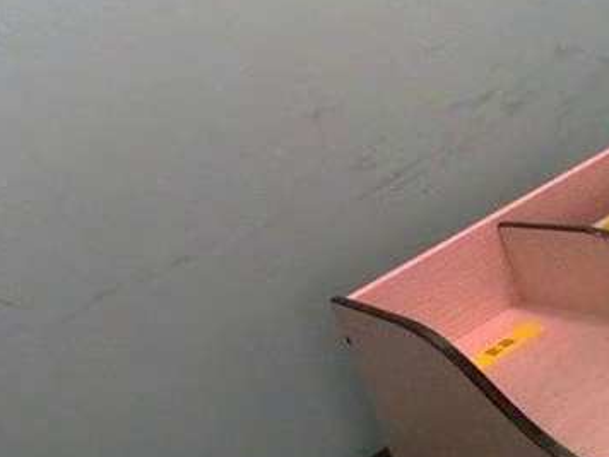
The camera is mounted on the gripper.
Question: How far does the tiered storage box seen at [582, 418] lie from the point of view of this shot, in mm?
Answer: Close to 365 mm.

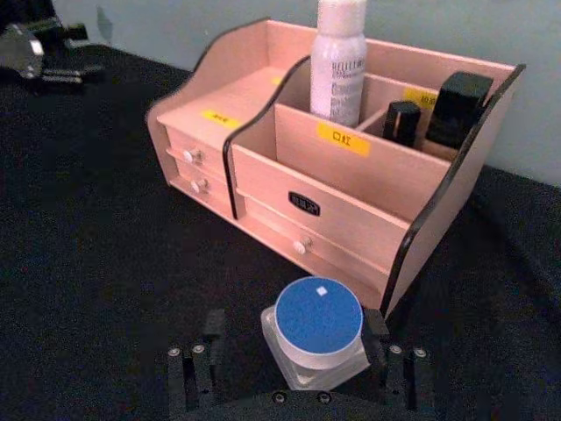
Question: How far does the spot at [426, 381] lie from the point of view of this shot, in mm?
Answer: Close to 123 mm.

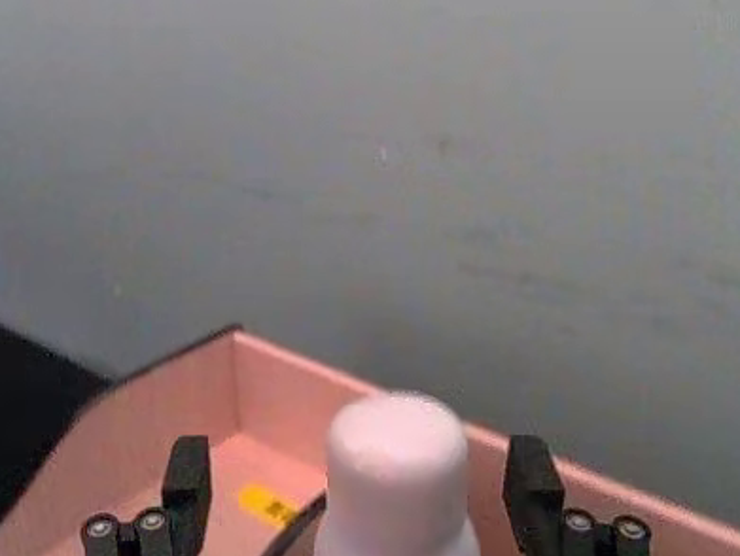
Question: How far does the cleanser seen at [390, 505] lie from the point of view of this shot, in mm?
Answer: Close to 178 mm.

